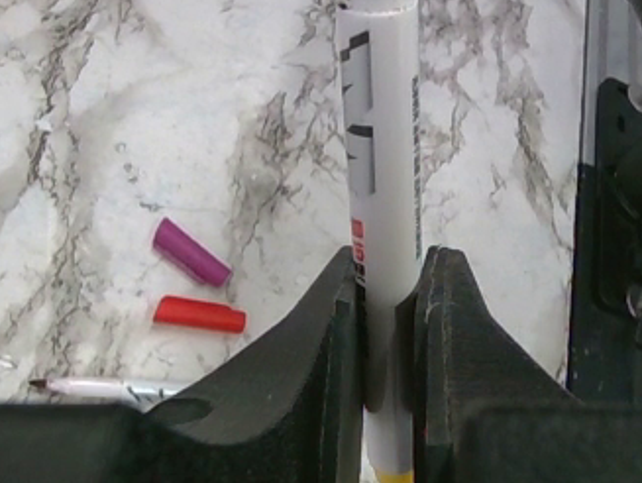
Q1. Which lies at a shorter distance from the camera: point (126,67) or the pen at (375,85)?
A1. the pen at (375,85)

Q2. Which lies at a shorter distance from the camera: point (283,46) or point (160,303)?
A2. point (160,303)

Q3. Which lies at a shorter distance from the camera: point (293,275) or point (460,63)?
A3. point (293,275)

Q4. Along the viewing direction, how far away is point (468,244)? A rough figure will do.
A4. 45 cm

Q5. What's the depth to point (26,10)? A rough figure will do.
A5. 42 cm

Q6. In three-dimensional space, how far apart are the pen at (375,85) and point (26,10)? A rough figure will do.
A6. 38 cm

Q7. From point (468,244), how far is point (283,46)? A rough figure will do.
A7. 17 cm

